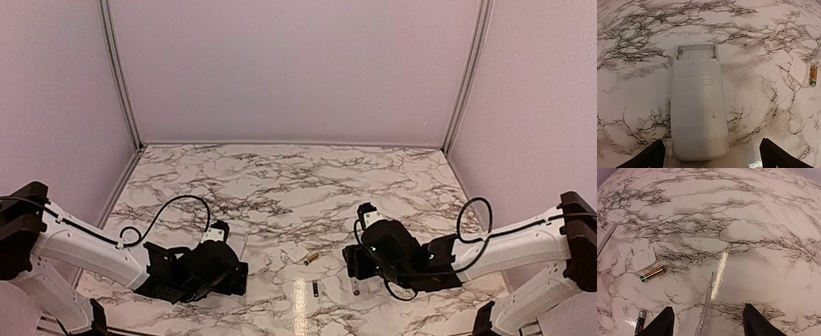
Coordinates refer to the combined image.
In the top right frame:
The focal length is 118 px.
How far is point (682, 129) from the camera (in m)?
0.098
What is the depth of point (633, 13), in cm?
18.4
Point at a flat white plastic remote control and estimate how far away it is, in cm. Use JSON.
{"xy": [698, 112], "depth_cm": 10.4}
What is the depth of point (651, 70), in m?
0.138
